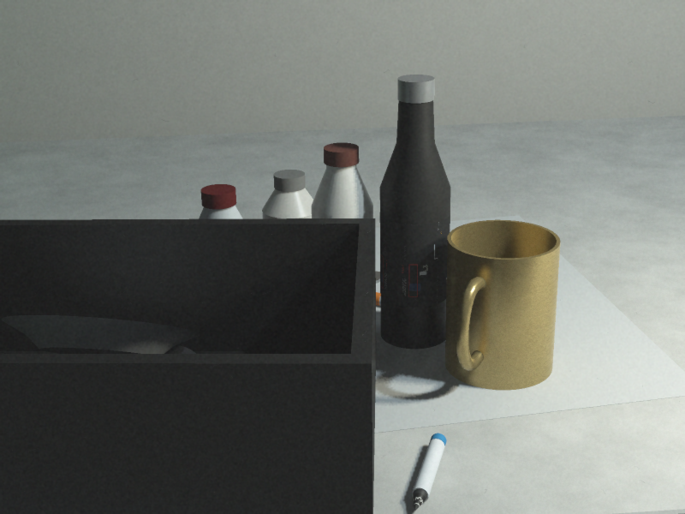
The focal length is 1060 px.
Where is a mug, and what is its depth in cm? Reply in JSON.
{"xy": [501, 303], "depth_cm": 82.5}
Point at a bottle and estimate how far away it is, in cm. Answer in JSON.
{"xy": [414, 224], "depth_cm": 88.1}
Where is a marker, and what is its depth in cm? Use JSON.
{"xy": [428, 469], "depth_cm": 72.9}
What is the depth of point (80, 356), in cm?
65.7
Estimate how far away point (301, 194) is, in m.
1.01
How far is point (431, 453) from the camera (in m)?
0.75
